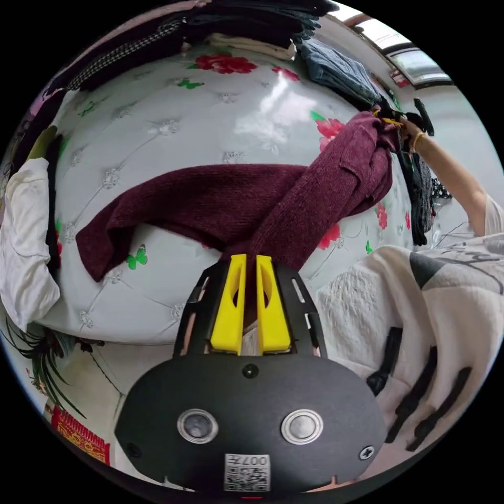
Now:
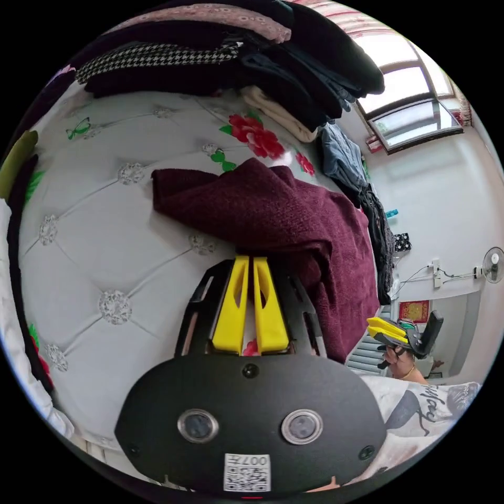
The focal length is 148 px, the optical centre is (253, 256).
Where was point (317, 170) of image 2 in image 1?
[303, 78]
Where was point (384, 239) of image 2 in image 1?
[418, 170]
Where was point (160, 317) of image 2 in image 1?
[133, 179]
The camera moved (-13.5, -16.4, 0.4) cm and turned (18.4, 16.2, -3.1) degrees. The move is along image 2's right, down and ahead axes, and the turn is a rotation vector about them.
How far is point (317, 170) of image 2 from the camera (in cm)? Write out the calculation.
Same point in image 1: (303, 78)
Lens distortion: too large to triangulate
Depth ≈ 46.5 cm
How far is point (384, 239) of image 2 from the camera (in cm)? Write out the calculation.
Same point in image 1: (418, 170)
Lens distortion: too large to triangulate
Depth ≈ 97.2 cm
